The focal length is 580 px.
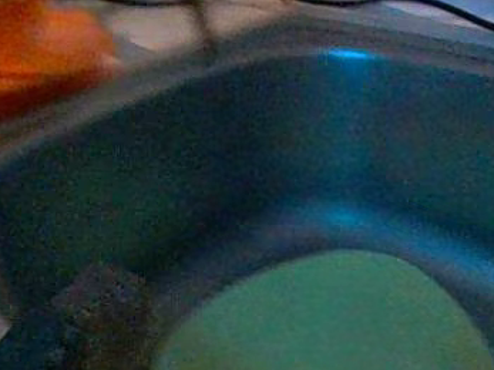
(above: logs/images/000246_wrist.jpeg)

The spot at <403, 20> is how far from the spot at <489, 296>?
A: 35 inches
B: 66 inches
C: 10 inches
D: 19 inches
C: 10 inches
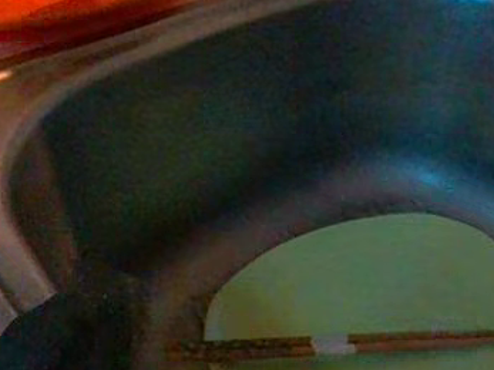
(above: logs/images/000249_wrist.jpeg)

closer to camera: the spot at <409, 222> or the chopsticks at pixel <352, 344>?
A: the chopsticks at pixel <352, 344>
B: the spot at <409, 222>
A: the chopsticks at pixel <352, 344>
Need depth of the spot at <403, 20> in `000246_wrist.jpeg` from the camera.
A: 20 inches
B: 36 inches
A: 20 inches
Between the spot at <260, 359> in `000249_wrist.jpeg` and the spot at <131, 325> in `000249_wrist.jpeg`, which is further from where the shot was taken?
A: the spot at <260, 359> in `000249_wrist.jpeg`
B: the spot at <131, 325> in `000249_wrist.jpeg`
A: the spot at <260, 359> in `000249_wrist.jpeg`
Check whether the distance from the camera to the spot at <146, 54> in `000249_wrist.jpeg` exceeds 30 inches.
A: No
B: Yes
A: No
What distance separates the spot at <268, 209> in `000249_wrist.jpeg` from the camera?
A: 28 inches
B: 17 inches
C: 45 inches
B: 17 inches
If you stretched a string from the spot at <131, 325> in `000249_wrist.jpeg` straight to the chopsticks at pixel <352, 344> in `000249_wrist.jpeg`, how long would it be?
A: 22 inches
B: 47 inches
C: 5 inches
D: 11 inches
D: 11 inches
